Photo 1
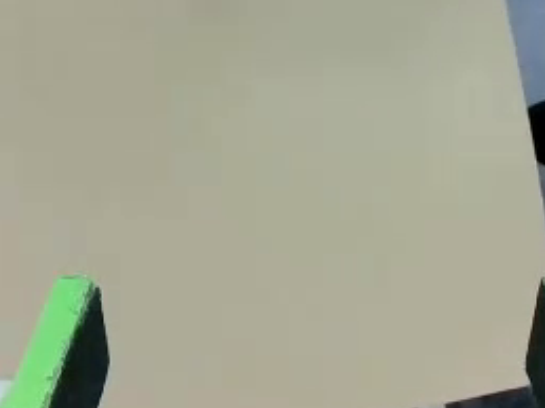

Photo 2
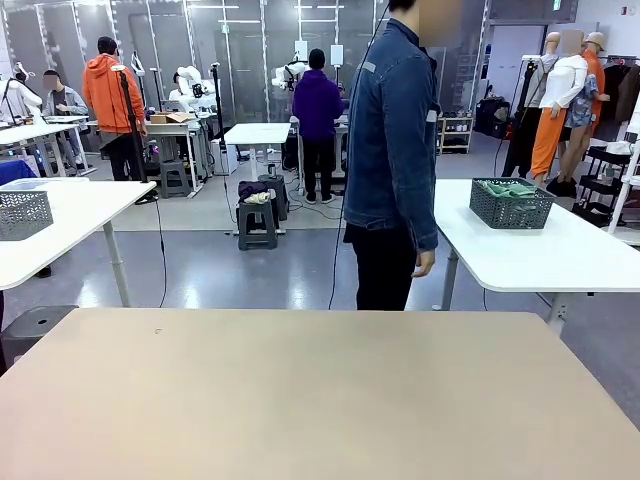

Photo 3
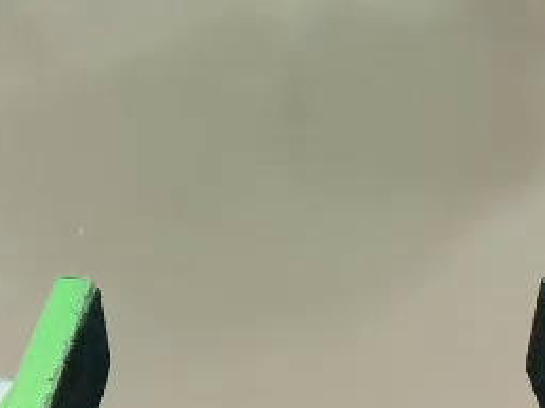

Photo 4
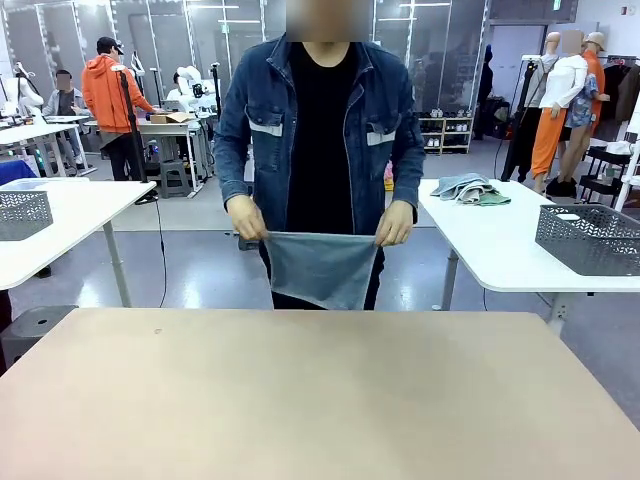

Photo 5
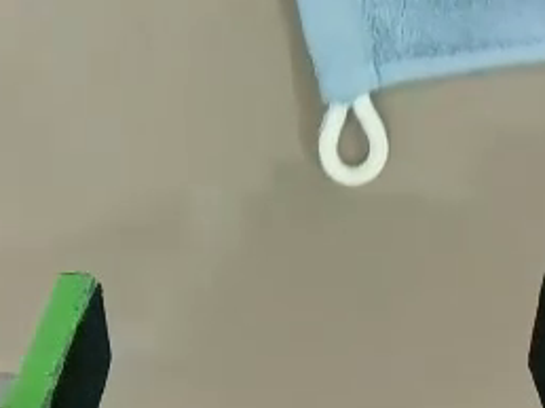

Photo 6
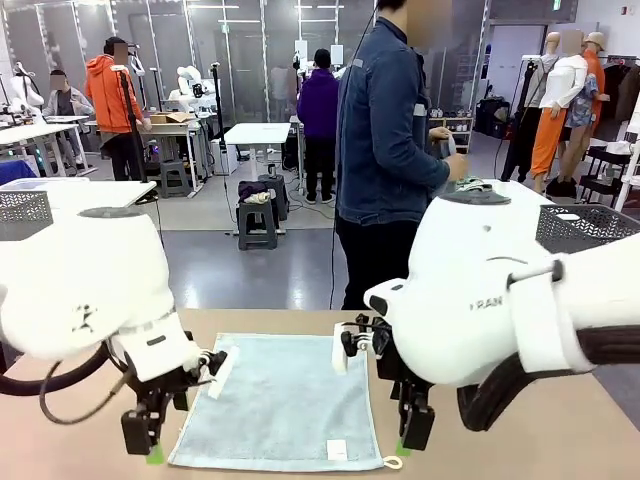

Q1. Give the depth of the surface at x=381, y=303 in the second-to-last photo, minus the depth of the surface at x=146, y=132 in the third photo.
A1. -39.6 centimetres

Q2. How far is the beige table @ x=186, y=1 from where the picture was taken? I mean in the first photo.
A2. 64.4 centimetres

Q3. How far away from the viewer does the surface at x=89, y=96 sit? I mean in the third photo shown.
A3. 67.3 centimetres

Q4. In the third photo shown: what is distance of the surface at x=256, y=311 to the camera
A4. 62.4 centimetres

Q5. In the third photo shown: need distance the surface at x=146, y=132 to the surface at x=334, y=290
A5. 21.3 centimetres

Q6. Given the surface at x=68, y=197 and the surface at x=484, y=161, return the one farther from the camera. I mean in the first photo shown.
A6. the surface at x=484, y=161

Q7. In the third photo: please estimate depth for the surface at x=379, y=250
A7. 64.9 centimetres

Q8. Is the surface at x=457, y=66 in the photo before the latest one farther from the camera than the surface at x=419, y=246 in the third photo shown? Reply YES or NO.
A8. NO

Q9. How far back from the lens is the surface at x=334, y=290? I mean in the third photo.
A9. 63.4 centimetres

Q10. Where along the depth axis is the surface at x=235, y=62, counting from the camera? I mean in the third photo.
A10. 69.4 centimetres

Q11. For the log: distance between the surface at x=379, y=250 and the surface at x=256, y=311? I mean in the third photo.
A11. 11.6 centimetres

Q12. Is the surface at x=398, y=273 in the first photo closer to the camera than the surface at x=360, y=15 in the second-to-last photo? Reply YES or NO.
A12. NO

